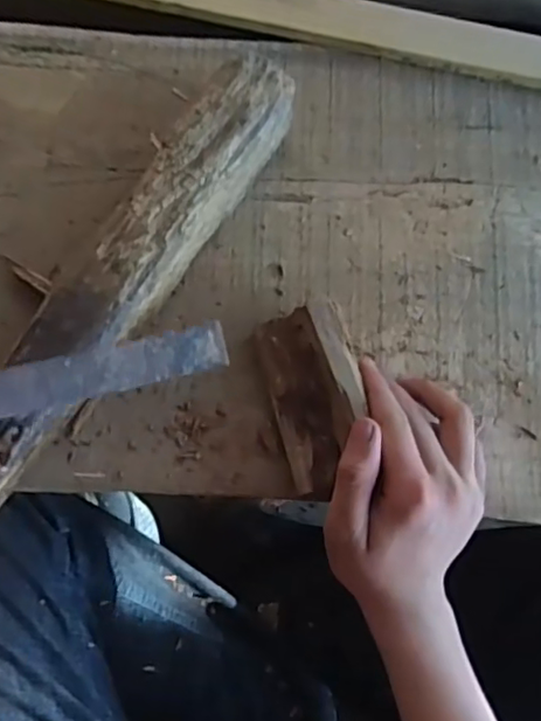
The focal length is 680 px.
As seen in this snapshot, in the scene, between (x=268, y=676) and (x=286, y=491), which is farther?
(x=268, y=676)

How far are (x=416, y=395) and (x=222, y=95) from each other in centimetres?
20.4

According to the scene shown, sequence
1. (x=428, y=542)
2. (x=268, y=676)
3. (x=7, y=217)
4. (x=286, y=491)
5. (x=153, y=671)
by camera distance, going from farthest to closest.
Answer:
1. (x=268, y=676)
2. (x=153, y=671)
3. (x=7, y=217)
4. (x=286, y=491)
5. (x=428, y=542)

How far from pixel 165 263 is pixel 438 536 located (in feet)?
0.696

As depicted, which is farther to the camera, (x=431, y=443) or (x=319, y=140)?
(x=319, y=140)

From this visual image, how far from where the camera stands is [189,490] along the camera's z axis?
39.7 cm

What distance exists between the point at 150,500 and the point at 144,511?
12 millimetres

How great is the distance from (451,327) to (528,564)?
0.236m

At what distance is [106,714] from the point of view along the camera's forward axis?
44.6 centimetres

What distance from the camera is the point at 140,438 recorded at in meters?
0.403

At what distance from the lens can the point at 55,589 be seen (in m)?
0.470

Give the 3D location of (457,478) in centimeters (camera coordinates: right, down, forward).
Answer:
(10.1, 6.4, 36.1)

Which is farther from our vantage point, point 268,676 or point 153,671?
point 268,676

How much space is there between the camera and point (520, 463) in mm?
407

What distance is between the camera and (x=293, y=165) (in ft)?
1.496

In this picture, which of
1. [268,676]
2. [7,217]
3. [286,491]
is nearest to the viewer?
[286,491]

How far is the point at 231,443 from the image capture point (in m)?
0.404

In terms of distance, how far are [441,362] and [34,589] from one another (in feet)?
1.024

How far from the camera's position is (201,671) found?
0.527 metres

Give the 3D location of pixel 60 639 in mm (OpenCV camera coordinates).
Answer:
(-143, 191, 454)

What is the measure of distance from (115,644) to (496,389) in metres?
0.335

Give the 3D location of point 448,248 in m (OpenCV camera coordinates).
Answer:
(0.114, -0.071, 0.444)

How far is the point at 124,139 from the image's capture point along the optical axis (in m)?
0.457
